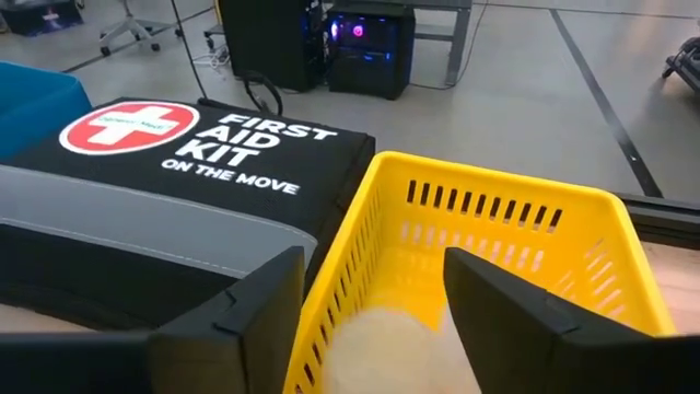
### I need to know: is the point at [92, 181] over 90 mm from the camera? Return a boolean.
True

### Find a yellow basket. Give the pixel, then the depth in millimetres.
[492, 252], 190 mm

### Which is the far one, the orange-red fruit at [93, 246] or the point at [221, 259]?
This photo doesn't show any orange-red fruit.

